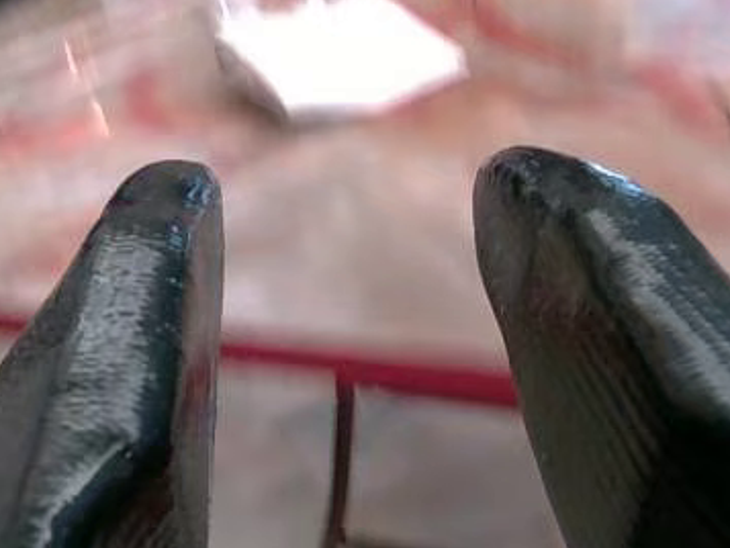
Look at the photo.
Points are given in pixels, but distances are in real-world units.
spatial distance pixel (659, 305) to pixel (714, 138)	30.2 cm
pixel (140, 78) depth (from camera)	47.4 cm
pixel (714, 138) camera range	33.8 cm
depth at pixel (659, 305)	6.4 cm
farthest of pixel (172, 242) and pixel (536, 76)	Pixel (536, 76)
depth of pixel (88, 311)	6.0 cm
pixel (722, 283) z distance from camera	6.8 cm
